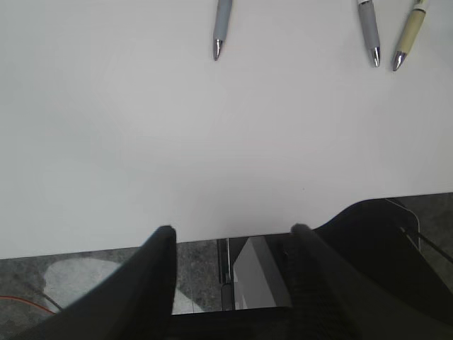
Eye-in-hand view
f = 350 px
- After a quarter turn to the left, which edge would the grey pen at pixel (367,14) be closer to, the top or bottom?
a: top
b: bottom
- a
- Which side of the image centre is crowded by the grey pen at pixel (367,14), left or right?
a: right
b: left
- a
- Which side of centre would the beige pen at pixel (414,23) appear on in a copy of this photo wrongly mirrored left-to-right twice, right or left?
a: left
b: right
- b
